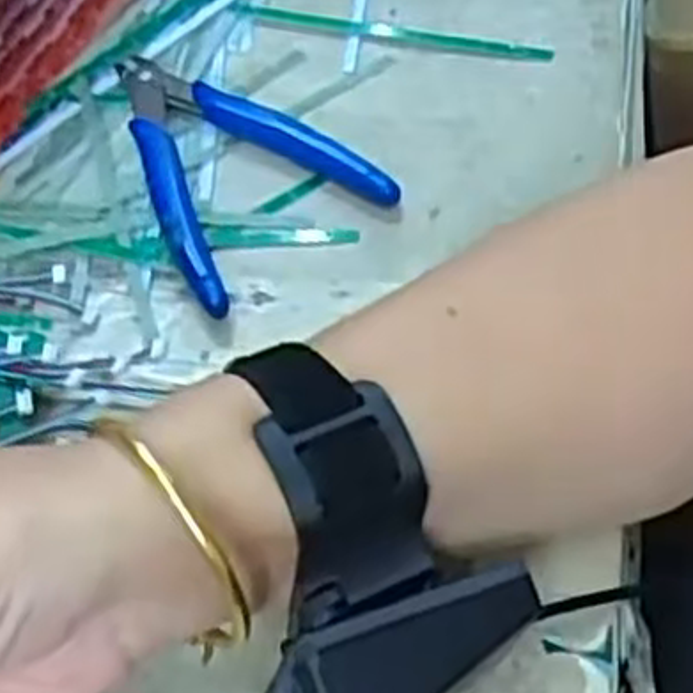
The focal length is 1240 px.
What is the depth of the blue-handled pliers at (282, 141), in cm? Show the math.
Edges: (121, 68), (400, 201)
Actual span parallel to the image plane ≈ 11.0 cm
Span in pixels = √((400 − 121)² + (201 − 68)²) = 309 px
Depth = focal length × actual span / span in pixels = 1240 × 11.0 / 309 = 44.1 cm
